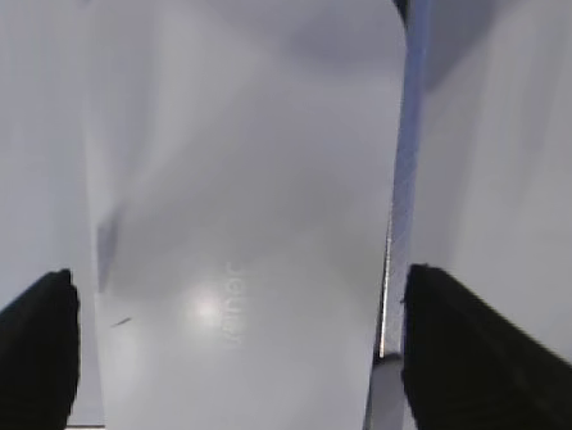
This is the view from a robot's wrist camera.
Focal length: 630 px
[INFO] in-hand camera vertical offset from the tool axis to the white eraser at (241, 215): 1.3 cm up
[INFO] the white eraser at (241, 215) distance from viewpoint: 12.8 cm
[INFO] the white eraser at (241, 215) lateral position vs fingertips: 0.1 cm to the right
